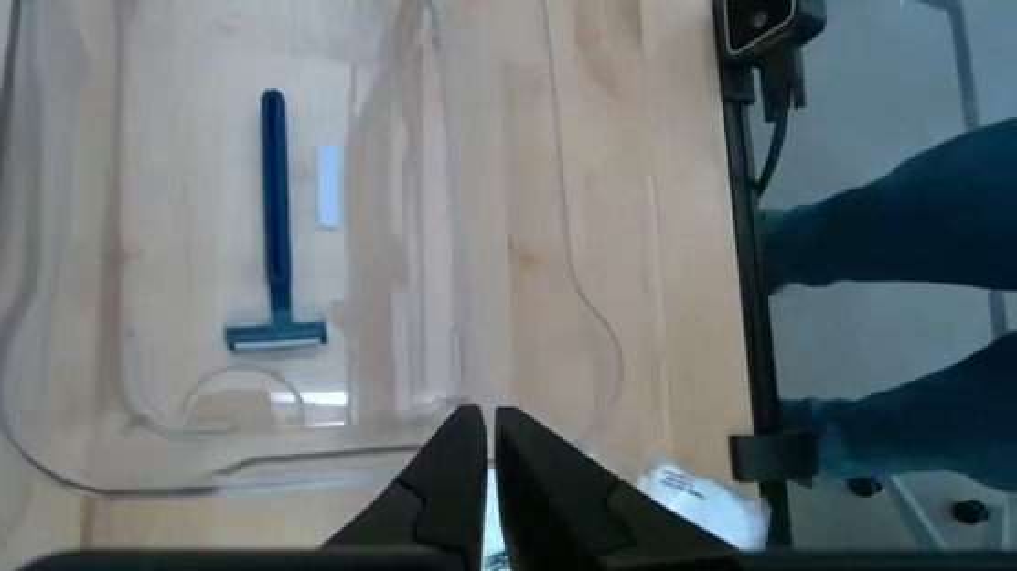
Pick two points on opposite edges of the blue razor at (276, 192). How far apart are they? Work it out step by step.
Real size ≈ 11.4 cm
Edges: (276, 90), (276, 348)
Size in the image = 348 − 90 = 258 px
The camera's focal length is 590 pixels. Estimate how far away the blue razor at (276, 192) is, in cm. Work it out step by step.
Depth = focal length × real size ÷ size in the image = 590 × 11.4 ÷ 258 = 26.1 cm
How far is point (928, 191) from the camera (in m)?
0.613
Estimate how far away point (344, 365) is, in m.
0.266
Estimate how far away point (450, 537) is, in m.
0.061
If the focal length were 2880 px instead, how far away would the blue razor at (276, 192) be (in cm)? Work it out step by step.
Depth = focal length × real size ÷ size in the image = 2880 × 11.4 ÷ 258 = 127.3 cm
